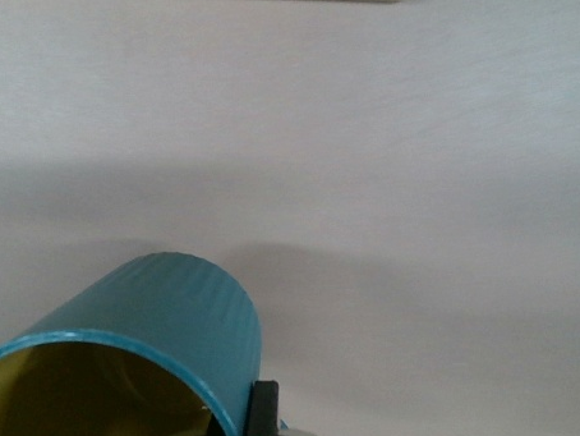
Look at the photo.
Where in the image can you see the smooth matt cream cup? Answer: I can't find the smooth matt cream cup in this picture.
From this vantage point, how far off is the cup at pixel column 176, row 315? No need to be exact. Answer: I'd say 15 centimeters.
